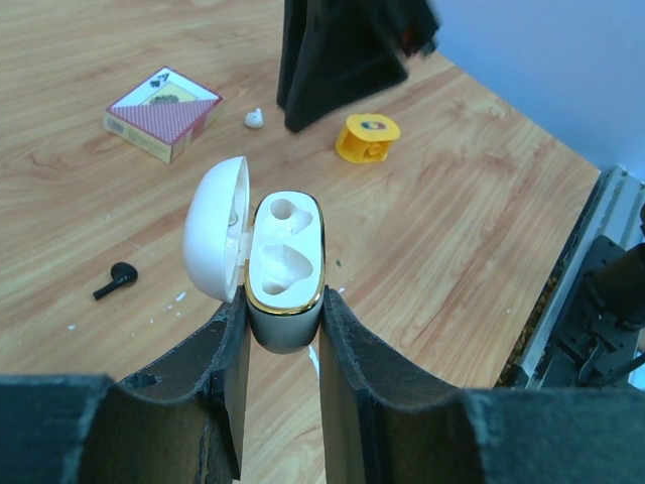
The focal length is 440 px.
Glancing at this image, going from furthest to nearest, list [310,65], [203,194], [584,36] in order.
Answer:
[584,36]
[310,65]
[203,194]

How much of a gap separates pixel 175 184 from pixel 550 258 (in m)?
0.388

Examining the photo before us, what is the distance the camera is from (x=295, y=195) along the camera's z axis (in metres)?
0.146

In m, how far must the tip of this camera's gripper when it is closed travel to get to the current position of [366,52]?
0.157

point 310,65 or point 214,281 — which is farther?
point 310,65

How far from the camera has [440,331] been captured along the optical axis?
1.190 ft

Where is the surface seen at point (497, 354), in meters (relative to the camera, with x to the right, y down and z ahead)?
(0.144, 0.093, 0.371)

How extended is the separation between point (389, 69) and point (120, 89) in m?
0.271

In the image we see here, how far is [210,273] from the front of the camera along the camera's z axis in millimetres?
110

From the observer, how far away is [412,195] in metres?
0.455

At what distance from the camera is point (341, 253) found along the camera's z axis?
14.68 inches

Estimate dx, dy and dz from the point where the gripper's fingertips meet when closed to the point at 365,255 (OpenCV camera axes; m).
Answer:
(0.049, -0.007, 0.233)

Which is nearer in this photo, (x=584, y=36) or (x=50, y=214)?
(x=50, y=214)

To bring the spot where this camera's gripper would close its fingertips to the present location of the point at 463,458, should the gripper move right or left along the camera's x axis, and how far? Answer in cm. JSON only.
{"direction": "right", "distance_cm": 2.5}

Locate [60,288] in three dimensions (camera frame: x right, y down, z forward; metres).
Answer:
(-0.168, 0.030, 0.267)

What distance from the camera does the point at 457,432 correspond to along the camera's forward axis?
0.041m

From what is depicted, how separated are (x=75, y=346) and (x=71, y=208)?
4.23 inches

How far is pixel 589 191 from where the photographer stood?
23.54 inches

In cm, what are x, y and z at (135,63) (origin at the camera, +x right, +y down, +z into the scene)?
(-18.7, -17.9, 42.1)

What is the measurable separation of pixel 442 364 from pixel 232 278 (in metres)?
0.269

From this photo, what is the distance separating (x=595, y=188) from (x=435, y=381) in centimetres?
65.6

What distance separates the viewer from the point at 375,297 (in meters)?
0.359

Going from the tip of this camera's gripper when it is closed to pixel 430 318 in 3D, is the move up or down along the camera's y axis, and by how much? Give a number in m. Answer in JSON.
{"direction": "down", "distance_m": 0.044}

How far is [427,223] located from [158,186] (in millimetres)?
255

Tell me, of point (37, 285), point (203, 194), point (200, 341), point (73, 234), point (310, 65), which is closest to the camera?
point (200, 341)

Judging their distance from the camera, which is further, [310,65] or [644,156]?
[644,156]

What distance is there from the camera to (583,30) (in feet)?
1.999
